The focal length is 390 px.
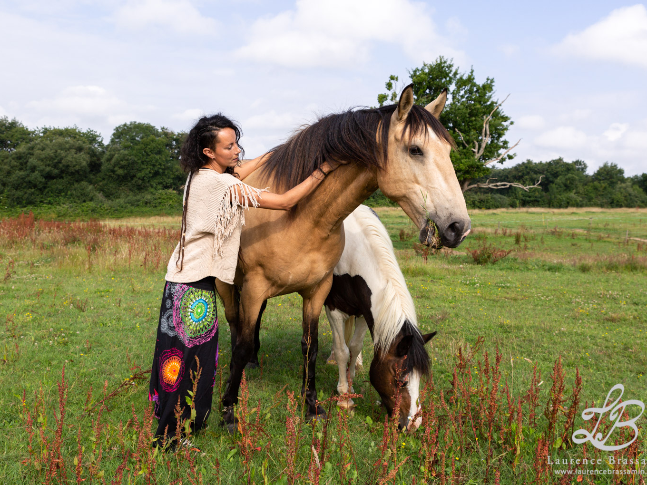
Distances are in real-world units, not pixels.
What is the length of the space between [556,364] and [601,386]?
177cm

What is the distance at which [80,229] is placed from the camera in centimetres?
1231

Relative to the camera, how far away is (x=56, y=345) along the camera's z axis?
4.34m

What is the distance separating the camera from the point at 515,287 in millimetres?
8454

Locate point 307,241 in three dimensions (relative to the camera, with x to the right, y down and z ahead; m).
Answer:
(-0.11, -0.01, 2.71)

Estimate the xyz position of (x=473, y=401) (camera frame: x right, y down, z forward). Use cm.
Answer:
(121, 128, 314)

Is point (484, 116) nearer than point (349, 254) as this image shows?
No

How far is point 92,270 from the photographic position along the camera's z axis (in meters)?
8.68

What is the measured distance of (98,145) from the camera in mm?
49063

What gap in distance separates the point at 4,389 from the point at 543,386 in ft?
15.9

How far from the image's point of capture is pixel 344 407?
2.63 metres

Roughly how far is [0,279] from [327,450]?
7.77 m

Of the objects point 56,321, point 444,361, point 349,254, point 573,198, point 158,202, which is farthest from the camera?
point 573,198

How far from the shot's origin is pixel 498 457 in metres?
2.18

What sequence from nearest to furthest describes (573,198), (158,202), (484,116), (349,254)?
(349,254), (484,116), (158,202), (573,198)

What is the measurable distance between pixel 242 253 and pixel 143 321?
349 centimetres

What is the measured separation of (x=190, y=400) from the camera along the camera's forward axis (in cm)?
224

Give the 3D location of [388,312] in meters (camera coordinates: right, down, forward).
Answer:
(0.50, 0.54, 2.99)

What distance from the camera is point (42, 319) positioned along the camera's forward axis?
5186 mm

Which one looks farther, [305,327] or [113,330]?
[113,330]

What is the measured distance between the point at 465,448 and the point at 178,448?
1.84 meters

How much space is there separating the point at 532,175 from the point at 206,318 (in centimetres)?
7149
